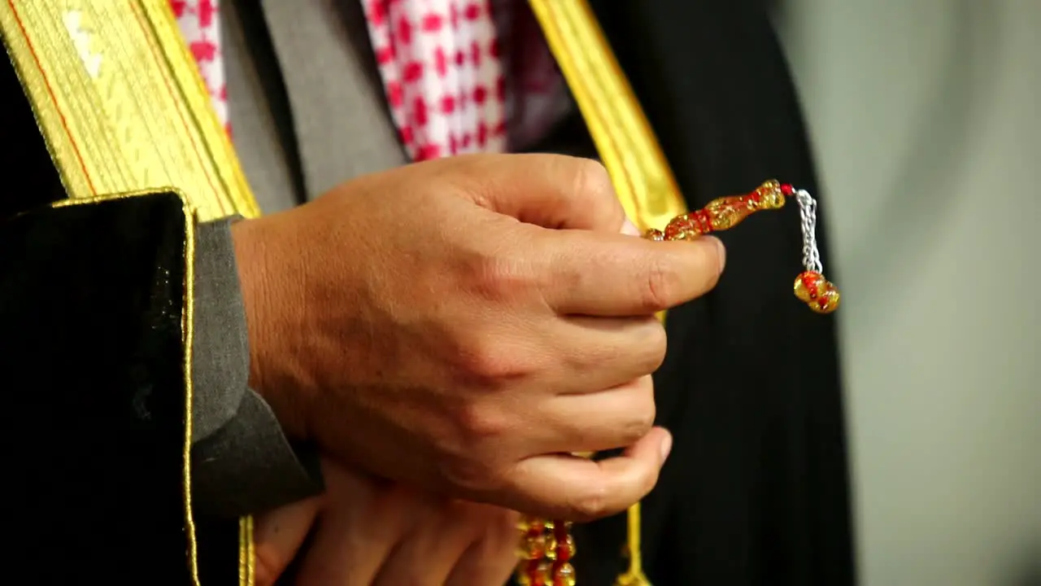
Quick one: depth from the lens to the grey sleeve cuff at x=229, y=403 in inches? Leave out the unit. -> 12.8
